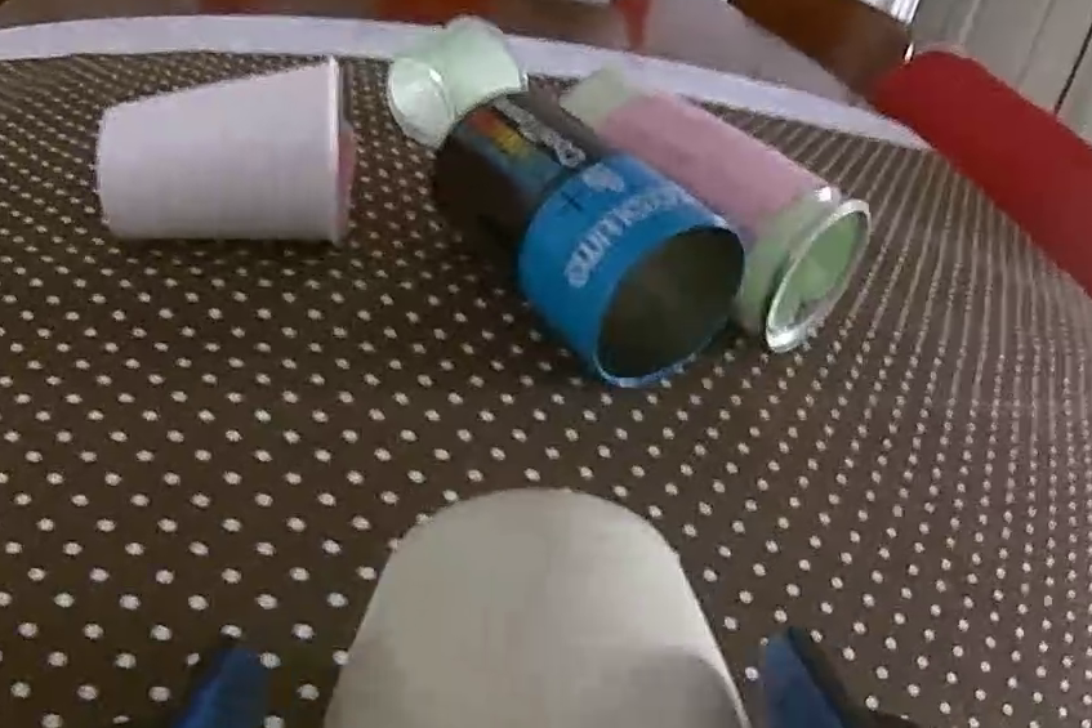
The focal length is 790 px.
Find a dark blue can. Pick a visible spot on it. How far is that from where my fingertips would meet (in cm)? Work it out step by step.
Where the fingertips would meet: pixel (502, 635), depth ≈ 13.1 cm
Dark blue can: pixel (629, 268), depth ≈ 23.5 cm
Ahead = object depth − fingertip depth = 23.5 − 13.1 = 10.4 cm
Right of the fingertips ≈ 3.8 cm
Down from the fingertips ≈ -8.3 cm
Total distance = √(ahead² + right² + down²) = √(10.4² + 3.8² + (-8.3)²) = 13.8 cm
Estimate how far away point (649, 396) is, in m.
0.271
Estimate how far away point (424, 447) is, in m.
0.232
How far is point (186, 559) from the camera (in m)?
0.188
